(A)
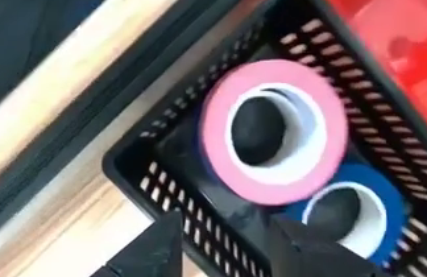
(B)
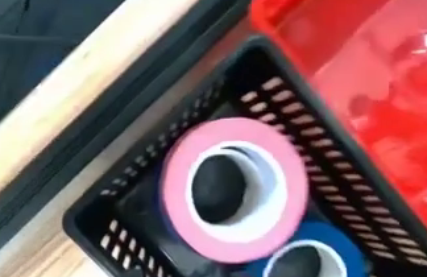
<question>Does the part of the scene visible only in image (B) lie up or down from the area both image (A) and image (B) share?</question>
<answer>Up.</answer>
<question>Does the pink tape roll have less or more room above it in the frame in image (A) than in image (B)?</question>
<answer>Less.</answer>
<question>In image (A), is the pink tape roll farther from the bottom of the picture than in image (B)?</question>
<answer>Yes.</answer>
